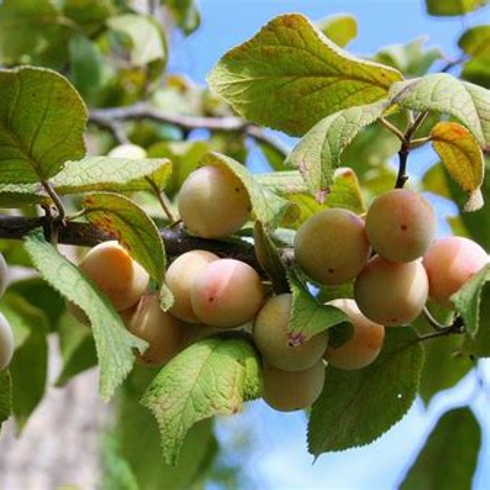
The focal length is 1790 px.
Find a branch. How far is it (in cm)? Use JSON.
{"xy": [12, 226], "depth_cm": 55.8}
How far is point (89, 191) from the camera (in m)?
0.56
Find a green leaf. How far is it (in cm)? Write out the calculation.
Location: (296, 76)
Endpoints: (210, 75), (400, 79)
Size in the image = √((400 - 210)² + (79 - 75)²) = 190 px
Actual size ≈ 6.2 cm
Depth = focal length × actual size / size in the image = 1790 × 6.2 / 190 = 58.4 cm
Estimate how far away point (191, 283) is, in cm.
56.0
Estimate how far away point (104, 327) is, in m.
0.52
